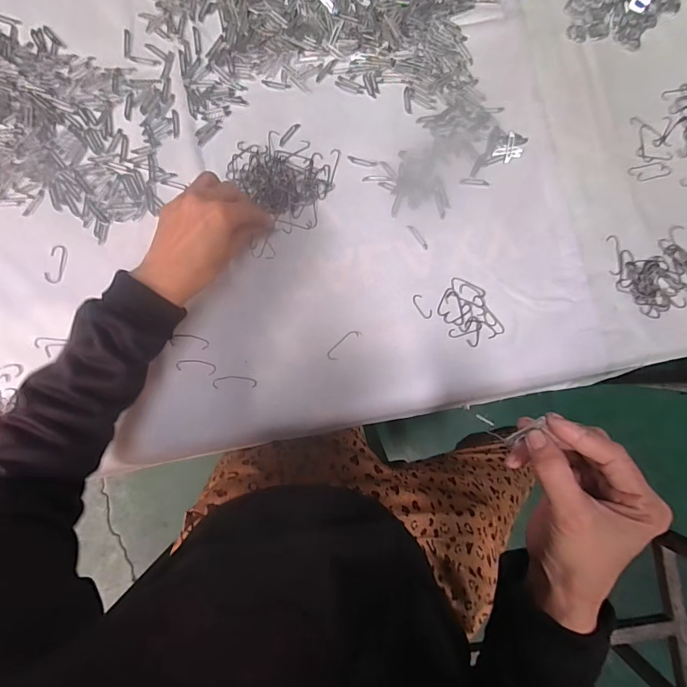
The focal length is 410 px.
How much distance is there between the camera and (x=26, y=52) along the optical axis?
453mm

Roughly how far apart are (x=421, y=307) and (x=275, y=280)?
0.16 metres

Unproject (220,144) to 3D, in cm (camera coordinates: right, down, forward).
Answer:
(-13.7, -22.3, 45.4)

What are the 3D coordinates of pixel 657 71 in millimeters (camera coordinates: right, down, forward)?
(369, -319, 477)

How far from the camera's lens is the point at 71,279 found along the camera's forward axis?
1.432ft

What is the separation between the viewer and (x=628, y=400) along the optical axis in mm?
1263

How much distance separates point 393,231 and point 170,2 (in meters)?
0.36

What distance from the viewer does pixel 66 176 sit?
445 millimetres

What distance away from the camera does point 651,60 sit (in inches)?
18.78

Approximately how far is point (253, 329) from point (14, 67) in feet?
1.30

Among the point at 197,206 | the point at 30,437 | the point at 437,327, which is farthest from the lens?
the point at 437,327

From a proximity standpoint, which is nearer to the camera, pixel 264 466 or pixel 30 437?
pixel 30 437

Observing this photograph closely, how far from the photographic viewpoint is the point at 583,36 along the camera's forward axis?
47.6 centimetres

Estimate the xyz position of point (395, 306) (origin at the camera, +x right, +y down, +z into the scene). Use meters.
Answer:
(0.057, -0.041, 0.445)

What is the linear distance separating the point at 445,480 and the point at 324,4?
59.4 cm

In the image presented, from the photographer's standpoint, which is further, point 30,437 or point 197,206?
point 197,206

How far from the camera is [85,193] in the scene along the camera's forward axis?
0.44m

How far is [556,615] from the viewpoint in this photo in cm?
26.2

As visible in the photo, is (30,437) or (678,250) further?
(678,250)

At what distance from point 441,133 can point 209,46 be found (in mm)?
281

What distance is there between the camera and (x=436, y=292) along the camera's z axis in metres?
0.45

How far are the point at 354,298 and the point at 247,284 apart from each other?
0.12 meters

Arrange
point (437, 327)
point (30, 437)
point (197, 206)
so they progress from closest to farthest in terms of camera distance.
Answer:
1. point (30, 437)
2. point (197, 206)
3. point (437, 327)
